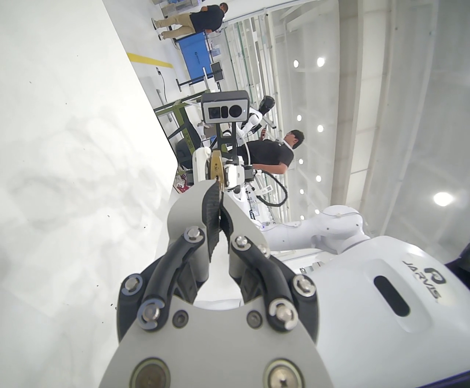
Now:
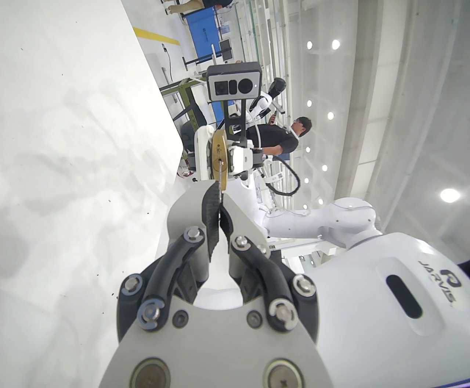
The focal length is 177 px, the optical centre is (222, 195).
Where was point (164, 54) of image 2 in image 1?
[158, 76]
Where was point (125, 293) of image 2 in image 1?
on the gripper
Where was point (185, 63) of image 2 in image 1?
[179, 84]
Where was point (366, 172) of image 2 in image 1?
[359, 180]
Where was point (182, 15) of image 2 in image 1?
[174, 40]
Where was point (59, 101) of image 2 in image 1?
[62, 128]
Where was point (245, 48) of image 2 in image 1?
[235, 69]
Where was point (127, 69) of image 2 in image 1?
[123, 96]
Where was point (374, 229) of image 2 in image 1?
[362, 234]
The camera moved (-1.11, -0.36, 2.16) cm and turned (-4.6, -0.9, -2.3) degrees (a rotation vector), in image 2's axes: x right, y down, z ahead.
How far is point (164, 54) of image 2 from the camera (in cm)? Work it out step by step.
In image 1: (158, 76)
Lens distortion: too large to triangulate
Depth by eye ~ 270.4 cm
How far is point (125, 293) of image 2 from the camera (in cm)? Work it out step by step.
In image 1: it moves with the camera, so can't triangulate
Depth by eye ~ 7.0 cm
